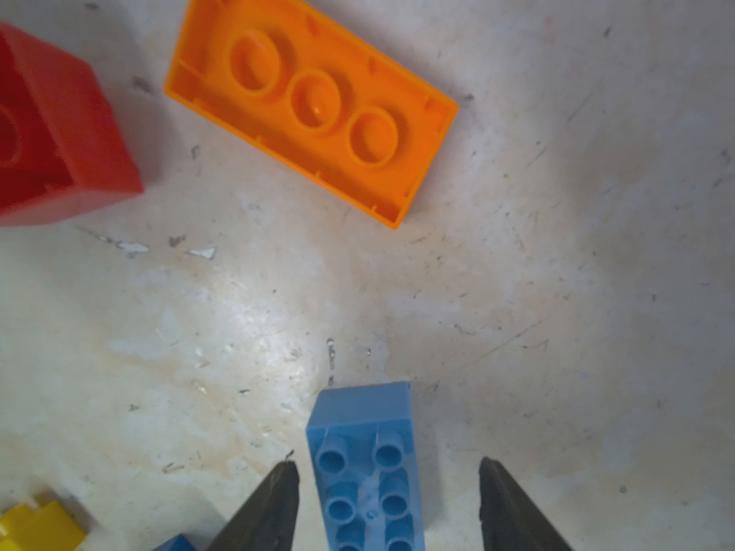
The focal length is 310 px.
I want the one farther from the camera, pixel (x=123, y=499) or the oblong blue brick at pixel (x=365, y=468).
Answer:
Pixel (x=123, y=499) is farther.
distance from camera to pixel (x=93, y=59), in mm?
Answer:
95 mm or so.
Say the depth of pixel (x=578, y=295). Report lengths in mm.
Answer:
I'd say 94 mm.
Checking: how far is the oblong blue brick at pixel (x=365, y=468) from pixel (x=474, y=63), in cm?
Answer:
Somewhere around 11.2 cm.
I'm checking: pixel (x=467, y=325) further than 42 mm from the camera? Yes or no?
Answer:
Yes.
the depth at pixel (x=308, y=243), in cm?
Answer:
It's about 9.8 cm away.
